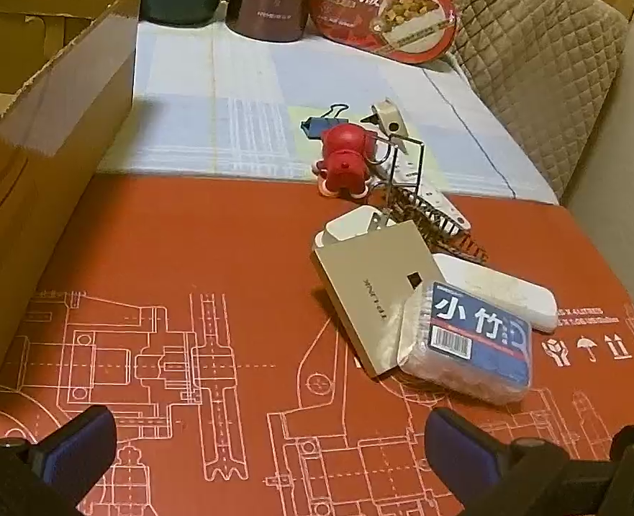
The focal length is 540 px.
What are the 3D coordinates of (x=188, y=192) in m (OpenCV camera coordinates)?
(-0.099, -0.051, 0.408)

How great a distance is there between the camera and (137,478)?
9.24 inches

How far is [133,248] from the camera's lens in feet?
1.15

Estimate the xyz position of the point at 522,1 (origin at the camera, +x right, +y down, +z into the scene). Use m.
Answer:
(0.348, -0.426, 0.777)

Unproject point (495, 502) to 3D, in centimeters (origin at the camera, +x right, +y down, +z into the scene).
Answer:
(2.9, 3.8, 7.5)

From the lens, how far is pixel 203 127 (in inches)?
18.93

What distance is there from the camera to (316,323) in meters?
0.34

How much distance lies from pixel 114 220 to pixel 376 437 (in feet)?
0.76

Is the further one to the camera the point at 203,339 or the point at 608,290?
the point at 608,290

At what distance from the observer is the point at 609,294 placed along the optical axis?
0.45 m

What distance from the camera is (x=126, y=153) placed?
0.43 m

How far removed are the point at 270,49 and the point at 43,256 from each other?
45.6 cm

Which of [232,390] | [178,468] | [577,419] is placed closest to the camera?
[178,468]

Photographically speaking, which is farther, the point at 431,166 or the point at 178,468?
the point at 431,166

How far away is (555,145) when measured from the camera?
0.97 m

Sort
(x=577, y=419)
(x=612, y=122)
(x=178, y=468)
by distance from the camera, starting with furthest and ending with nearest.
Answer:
(x=612, y=122)
(x=577, y=419)
(x=178, y=468)

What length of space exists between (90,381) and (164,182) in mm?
192

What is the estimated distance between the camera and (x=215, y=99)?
0.53 metres

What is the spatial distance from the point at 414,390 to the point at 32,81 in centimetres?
27.8

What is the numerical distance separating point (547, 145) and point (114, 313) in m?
0.92

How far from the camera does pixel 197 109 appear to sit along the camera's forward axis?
50.4cm

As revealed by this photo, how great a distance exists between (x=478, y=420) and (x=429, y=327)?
7.1cm

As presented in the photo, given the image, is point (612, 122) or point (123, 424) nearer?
point (123, 424)
